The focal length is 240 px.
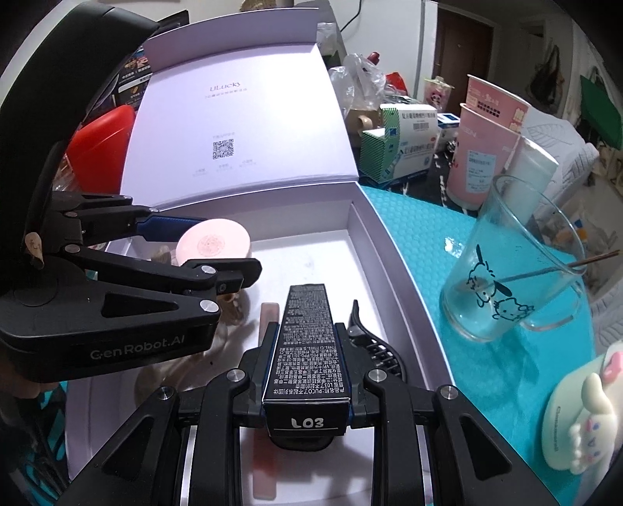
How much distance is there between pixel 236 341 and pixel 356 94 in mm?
348

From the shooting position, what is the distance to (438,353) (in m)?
0.10

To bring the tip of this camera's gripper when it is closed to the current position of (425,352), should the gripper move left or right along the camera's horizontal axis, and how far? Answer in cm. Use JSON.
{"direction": "right", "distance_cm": 6.3}

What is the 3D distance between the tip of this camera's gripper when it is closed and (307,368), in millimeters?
47

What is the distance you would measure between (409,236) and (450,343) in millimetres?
112

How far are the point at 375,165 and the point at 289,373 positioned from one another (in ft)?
0.88

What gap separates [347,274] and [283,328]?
0.330 ft

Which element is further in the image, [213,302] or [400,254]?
[400,254]

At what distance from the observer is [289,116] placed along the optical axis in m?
0.19

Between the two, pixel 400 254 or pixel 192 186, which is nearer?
pixel 400 254

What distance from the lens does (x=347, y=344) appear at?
0.326 ft

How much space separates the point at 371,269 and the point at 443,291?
0.07 metres

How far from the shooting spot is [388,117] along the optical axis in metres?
0.22

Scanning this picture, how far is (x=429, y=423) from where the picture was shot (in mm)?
63

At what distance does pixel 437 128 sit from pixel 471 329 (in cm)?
27.6

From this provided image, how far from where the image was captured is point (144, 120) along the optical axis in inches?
7.16

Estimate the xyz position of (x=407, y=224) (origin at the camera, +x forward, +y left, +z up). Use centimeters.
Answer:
(23.1, -10.5, 4.3)

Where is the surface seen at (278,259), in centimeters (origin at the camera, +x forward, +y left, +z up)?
(20.9, 2.5, 0.6)

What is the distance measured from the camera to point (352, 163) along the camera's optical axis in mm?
190

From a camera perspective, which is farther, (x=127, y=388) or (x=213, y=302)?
(x=127, y=388)

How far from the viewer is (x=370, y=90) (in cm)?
27.6

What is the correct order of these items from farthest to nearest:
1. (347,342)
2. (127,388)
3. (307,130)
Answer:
1. (307,130)
2. (127,388)
3. (347,342)

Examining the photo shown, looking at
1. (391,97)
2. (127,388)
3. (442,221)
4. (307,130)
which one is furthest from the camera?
(391,97)

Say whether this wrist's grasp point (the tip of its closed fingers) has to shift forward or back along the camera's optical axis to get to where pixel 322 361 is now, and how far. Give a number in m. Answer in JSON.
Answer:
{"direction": "back", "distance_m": 0.043}

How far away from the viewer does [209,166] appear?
0.18 meters

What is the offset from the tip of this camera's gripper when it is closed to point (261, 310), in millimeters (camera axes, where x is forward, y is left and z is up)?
(39, 34, 4)

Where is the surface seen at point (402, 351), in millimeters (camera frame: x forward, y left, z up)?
(136, -61, -54)
